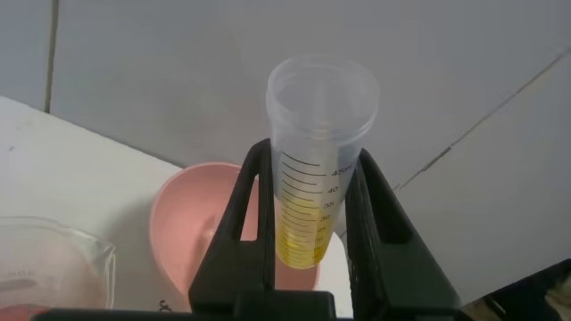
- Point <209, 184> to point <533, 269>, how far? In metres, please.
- Roughly 0.607m.
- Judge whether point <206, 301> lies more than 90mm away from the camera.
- nope
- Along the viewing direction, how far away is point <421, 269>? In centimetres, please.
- Around 7.1cm.
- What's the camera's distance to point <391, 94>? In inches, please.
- It's about 11.3in away.
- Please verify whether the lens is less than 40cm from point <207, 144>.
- yep
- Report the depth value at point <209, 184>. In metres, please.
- About 0.276m from the camera.
